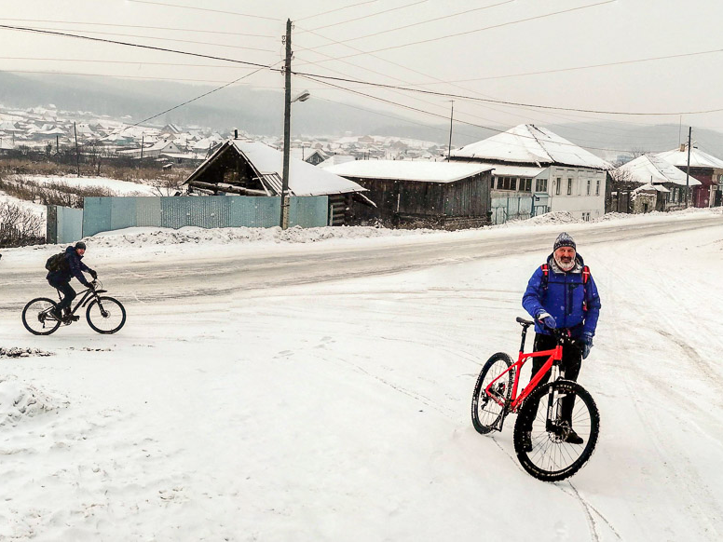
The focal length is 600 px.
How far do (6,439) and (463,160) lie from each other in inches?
1961

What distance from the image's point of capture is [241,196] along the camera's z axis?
91.6 ft

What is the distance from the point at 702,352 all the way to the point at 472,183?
98.8 ft

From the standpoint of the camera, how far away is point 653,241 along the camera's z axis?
28.5 metres

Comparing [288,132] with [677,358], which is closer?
[677,358]

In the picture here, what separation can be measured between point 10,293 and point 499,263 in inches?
536

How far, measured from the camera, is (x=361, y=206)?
37.3 meters

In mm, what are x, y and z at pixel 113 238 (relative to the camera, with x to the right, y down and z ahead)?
(-8914, -1157, 21463)

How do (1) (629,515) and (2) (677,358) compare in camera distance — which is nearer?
(1) (629,515)

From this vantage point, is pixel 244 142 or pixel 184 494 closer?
pixel 184 494

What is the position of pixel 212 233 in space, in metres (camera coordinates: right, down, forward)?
(-5.86, -1.49, 23.60)

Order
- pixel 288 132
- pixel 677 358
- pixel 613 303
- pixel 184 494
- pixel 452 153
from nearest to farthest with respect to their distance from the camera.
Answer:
1. pixel 184 494
2. pixel 677 358
3. pixel 613 303
4. pixel 288 132
5. pixel 452 153

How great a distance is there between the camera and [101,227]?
2376 cm

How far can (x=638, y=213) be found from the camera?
6221 centimetres

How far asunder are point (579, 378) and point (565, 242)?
3.39 metres

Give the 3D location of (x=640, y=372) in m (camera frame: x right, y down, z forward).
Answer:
(3.90, 1.43, 8.44)

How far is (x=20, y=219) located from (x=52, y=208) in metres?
9.79

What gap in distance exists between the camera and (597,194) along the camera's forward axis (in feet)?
185

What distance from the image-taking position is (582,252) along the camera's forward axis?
23.6 m

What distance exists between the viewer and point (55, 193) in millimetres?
44971

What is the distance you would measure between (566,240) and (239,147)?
88.9 feet

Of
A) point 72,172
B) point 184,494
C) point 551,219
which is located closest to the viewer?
point 184,494

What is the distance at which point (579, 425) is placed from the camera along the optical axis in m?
5.06
